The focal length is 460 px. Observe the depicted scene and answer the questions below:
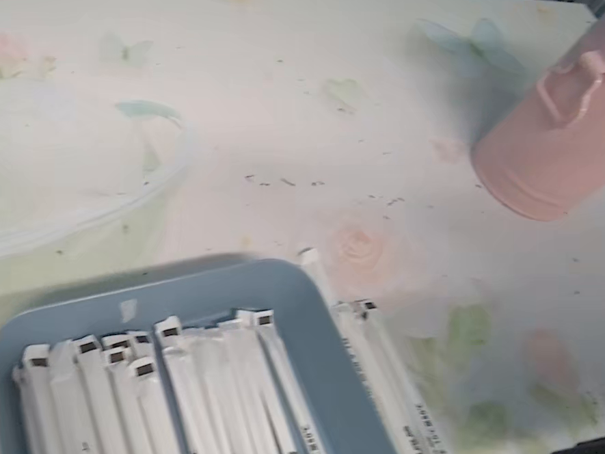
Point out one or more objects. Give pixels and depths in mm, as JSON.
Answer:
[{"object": "storage box", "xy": [349, 427], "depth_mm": 259}]

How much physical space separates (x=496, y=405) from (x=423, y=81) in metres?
0.294

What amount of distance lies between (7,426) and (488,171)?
41.5cm

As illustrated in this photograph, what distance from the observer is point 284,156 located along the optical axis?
15.26 inches

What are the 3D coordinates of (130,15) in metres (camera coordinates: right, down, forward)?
(-0.151, -0.172, 0.409)

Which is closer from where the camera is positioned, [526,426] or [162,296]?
[162,296]

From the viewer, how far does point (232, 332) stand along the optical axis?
0.894 ft

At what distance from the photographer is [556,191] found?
0.444 metres

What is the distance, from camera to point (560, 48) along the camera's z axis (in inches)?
25.99

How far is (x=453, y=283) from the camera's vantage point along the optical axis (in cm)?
38.6

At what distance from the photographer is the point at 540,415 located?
35.3 cm

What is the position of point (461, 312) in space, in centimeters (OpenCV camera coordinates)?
(10.5, 6.0, 37.4)

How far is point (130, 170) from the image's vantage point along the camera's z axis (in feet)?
1.038

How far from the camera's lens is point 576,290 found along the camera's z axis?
0.439 meters

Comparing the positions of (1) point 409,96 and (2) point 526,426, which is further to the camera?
(1) point 409,96

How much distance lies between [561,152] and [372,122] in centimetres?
13.1

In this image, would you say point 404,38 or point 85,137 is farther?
point 404,38

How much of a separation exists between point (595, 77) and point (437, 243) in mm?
127
